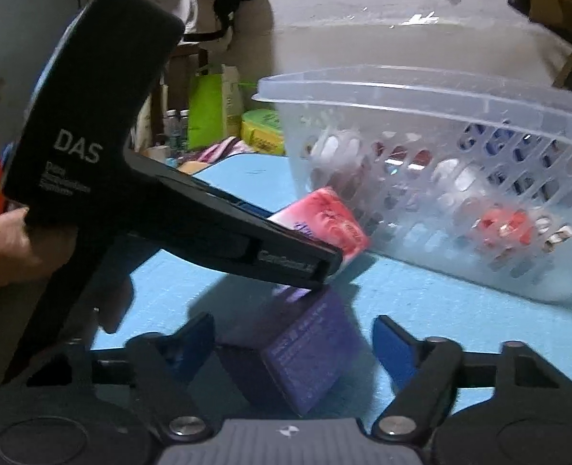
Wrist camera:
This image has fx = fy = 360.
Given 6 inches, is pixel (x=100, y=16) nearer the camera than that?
Yes
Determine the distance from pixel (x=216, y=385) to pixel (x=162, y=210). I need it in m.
0.10 metres
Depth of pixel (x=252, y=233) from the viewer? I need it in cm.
13 centimetres
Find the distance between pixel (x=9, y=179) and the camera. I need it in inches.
3 inches
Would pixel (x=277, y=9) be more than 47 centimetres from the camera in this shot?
Yes
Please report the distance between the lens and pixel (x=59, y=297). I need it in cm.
11 centimetres
